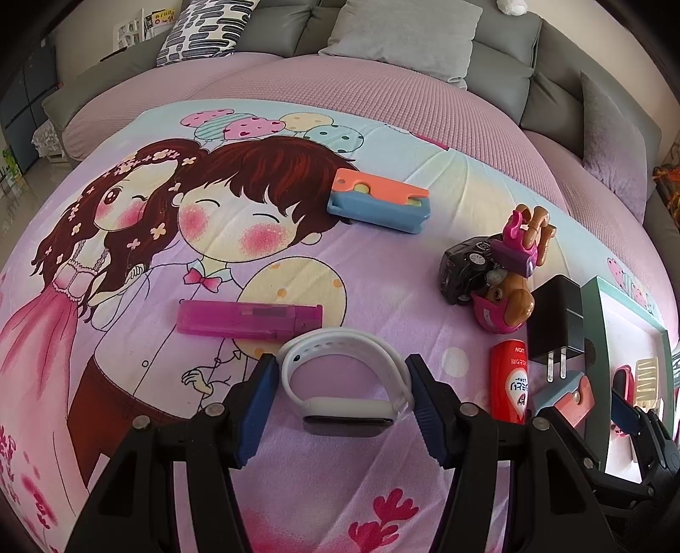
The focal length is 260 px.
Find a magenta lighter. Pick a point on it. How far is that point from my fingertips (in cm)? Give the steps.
Where the fingertips would meet: at (338, 360), depth ≈ 13.1 cm
Magenta lighter: at (248, 318), depth ≈ 12.7 cm
Ahead = object depth - fingertip depth = 12.7 - 13.1 = -0.4 cm
Right of the fingertips ≈ -4.6 cm
Down from the fingertips ≈ -2.2 cm
Straight-line distance = √(ahead² + right² + down²) = √((-0.4)² + (-4.6)² + (-2.2)²) = 5.1 cm
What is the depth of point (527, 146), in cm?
36.8
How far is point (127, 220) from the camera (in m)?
0.149
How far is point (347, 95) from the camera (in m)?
0.315
